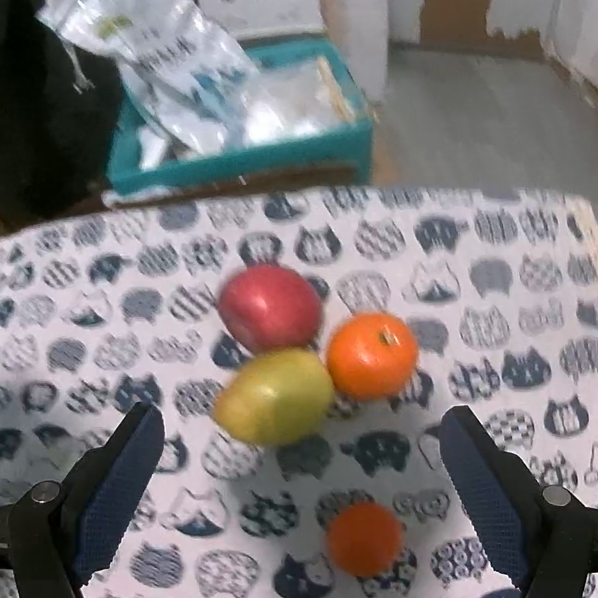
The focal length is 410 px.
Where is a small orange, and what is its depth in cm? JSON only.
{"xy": [362, 539], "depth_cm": 20.8}
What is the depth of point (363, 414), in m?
0.293
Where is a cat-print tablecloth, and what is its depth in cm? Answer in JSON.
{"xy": [517, 299], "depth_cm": 31.6}
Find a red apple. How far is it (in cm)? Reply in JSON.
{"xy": [270, 306], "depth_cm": 27.6}
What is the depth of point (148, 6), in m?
0.450
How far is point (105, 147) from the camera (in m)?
0.648
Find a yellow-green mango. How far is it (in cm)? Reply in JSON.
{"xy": [275, 397], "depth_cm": 24.7}
